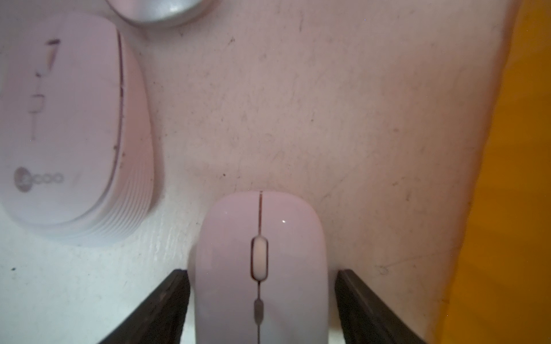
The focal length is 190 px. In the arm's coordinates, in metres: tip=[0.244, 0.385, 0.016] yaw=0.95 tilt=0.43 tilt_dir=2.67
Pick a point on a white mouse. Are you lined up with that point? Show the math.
White mouse: pixel (259, 268)
Where the gripper would land: (270, 274)
Offset right in the image: about -0.003 m
Offset up in the image: about 0.014 m
Image right, in the arm's axes = (cos(yaw), sin(yaw)) = (cos(0.95), sin(0.95)) = (0.582, 0.813)
Image up, in the arm's axes = (-sin(yaw), cos(yaw)) = (-0.813, 0.582)
Move = offset right * image right + offset up * image up = -0.003 * (0.582, 0.813) + 0.014 * (-0.813, 0.582) = (-0.013, 0.006) m
New position = tip + move = (0.244, 0.385) + (-0.013, 0.006) = (0.231, 0.391) m
Distance to move = sqrt((-0.013)^2 + 0.006^2) = 0.014 m
Lined up (within 0.02 m)? 0.014 < 0.02, so yes
